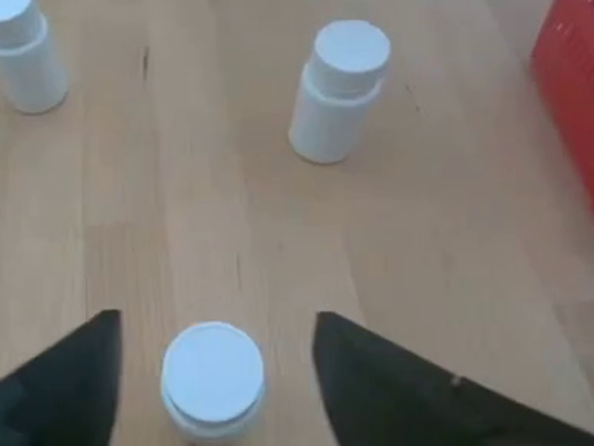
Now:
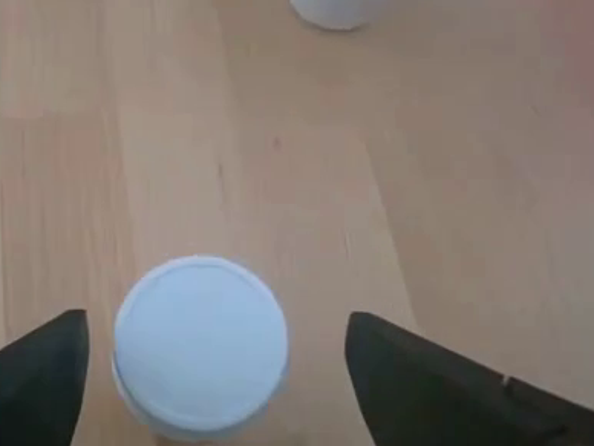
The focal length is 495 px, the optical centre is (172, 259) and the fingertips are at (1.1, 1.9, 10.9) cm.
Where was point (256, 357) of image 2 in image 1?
[244, 380]
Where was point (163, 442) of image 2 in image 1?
out of view
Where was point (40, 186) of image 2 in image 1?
[112, 273]
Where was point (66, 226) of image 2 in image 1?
[129, 302]
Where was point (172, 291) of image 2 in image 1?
[193, 342]
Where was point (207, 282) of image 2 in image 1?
[216, 339]
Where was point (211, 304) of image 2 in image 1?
[218, 351]
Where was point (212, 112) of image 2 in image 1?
[233, 221]
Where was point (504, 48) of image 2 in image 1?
[450, 175]
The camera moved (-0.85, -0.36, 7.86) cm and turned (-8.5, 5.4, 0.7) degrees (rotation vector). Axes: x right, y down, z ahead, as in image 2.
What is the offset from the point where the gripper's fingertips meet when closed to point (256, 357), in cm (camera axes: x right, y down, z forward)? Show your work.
Match in image 1: (244, 380)
Lens distortion: small
Corrected for the turn = (244, 380) rotated by (8.5, -5.4, -0.7) degrees = (197, 303)
Shift in x = 197 - 256 = -59 px
Pixels from centre = 197 - 172 = 25 px
Depth = (focal length * move right - pixels from centre * move ahead) / shift = (495 * (-0.85) - 25 * 7.86) / (-59) = (-420.75 - 196.5) / (-59) = -617.25 / (-59) = 10.5 cm
Right of the camera = (x - centre x) * depth / focal length = (256 - 172) * 10.5 / 495 = 1.8 cm
Down from the camera = (y - centre y) * depth / focal length = (357 - 259) * 10.5 / 495 = 2.1 cm
Offset = (right, down, depth) - fingertips = (1.8, 2.1, 10.5) - (1.1, 1.9, 10.9) = (0.7, 0.2, -0.4) cm
If I closed now, would that point be between the fingertips? yes
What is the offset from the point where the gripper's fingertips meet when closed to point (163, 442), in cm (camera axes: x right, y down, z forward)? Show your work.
Match in image 1: out of view, so can't triangulate
Depth ≈ 15.8 cm
Right of the camera = (x - centre x) * depth / focal length = (163 - 172) * 15.8 / 495 = -0.3 cm
Down from the camera = (y - centre y) * depth / focal length = (442 - 259) * 15.8 / 495 = 5.8 cm
Offset = (right, down, depth) - fingertips = (-0.3, 5.8, 15.8) - (1.1, 1.9, 10.9) = (-1.4, 3.9, 4.9) cm
If I closed now, would that point be between the fingertips? no
